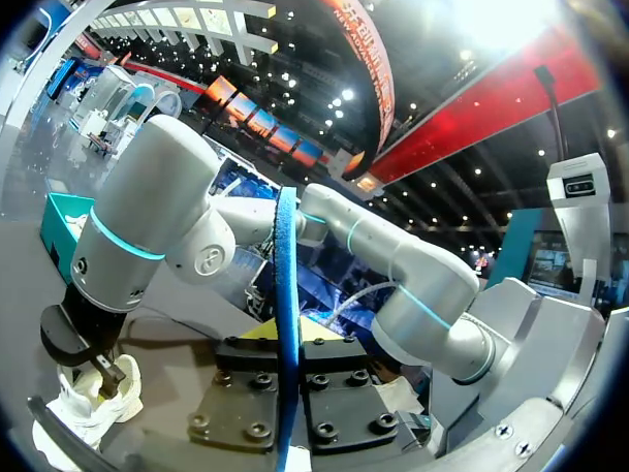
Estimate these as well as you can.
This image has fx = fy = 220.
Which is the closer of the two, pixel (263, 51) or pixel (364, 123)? Pixel (263, 51) is nearer the lens.
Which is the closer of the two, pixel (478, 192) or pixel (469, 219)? Pixel (478, 192) is nearer the lens.
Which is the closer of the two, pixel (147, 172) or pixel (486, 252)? Pixel (147, 172) is nearer the lens.
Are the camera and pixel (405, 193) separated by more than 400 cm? Yes.
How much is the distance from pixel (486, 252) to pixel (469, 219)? They're about 144 cm apart.
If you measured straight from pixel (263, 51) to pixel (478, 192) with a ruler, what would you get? Somewhere around 674 cm.
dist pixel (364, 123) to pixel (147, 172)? approx 618 cm
